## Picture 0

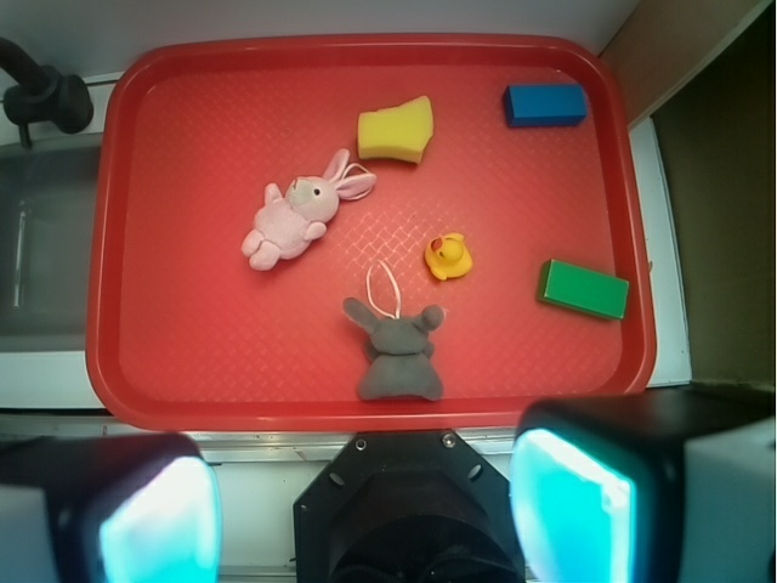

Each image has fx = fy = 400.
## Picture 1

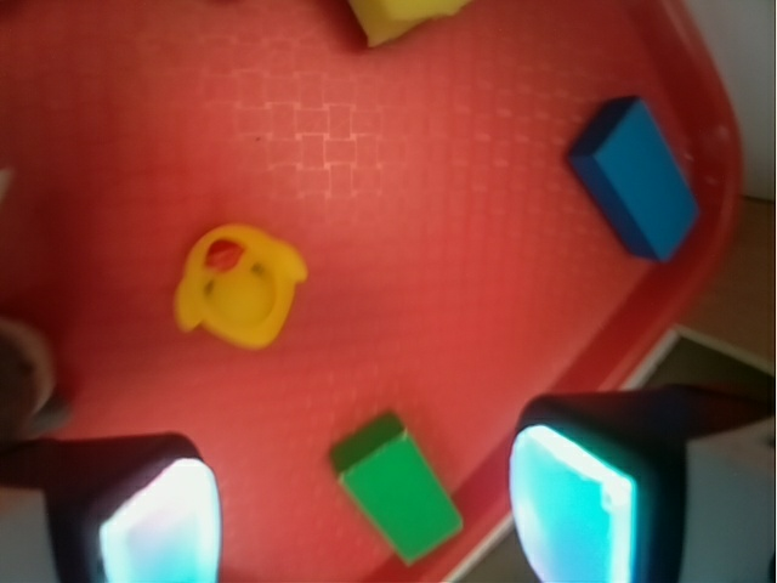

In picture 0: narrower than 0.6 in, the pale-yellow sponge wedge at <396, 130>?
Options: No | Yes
No
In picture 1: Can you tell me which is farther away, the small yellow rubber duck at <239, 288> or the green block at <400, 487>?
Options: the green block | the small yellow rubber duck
the green block
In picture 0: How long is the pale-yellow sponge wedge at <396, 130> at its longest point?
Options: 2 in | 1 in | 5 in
2 in
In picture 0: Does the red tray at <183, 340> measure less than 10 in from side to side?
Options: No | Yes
No
